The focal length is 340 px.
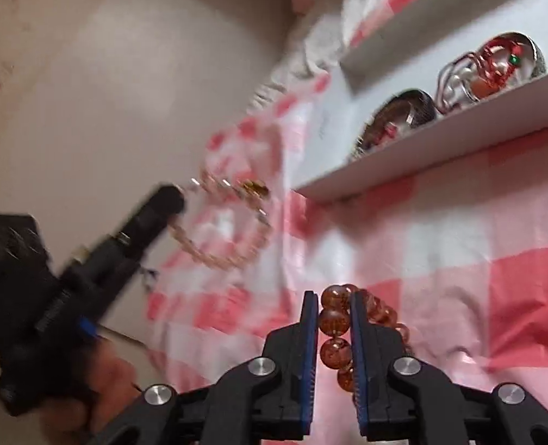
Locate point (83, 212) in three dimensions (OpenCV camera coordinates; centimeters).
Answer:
(-49.5, -2.4, 76.5)

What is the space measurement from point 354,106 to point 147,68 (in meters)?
0.755

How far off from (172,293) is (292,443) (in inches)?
18.85

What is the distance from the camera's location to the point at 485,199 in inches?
5.80

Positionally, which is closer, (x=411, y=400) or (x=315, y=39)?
(x=411, y=400)

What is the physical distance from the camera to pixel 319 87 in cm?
56.9

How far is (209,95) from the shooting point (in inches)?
36.31

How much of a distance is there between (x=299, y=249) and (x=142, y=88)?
0.784 metres

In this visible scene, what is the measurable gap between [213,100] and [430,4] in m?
0.768

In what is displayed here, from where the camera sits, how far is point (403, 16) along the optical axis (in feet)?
0.892

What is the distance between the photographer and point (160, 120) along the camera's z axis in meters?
0.861

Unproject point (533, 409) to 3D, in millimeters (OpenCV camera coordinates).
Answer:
(54, 42, 48)

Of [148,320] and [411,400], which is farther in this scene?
[148,320]

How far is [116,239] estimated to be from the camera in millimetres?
170

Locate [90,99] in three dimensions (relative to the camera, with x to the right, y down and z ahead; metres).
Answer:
(-0.527, -0.332, 0.790)

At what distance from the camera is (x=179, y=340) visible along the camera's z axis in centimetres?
48.4

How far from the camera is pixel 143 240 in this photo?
0.591ft

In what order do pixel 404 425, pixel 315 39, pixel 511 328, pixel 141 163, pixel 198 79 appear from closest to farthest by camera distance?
pixel 404 425 → pixel 511 328 → pixel 315 39 → pixel 141 163 → pixel 198 79

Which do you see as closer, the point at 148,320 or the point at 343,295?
the point at 343,295

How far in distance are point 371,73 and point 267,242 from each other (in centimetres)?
23.0

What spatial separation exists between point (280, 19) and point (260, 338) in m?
1.114

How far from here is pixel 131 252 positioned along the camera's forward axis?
0.176 metres

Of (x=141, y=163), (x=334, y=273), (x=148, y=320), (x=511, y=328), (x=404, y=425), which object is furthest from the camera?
(x=141, y=163)
